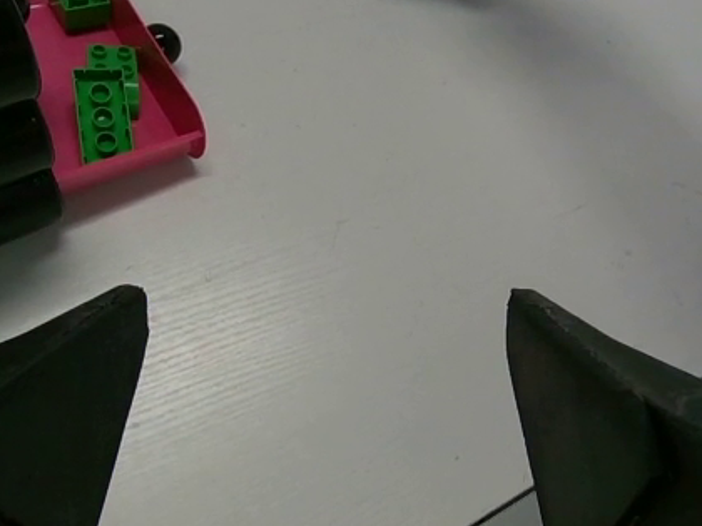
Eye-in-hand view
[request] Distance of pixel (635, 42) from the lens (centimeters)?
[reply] Around 64 cm.
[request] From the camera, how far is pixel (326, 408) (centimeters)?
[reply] It's about 40 cm away.
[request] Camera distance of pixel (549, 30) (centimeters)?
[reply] I'd estimate 61 cm.
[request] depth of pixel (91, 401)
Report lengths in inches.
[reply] I'd say 5 in.
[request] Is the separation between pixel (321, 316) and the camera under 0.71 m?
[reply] yep
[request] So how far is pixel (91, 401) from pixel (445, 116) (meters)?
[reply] Roughly 0.45 m.
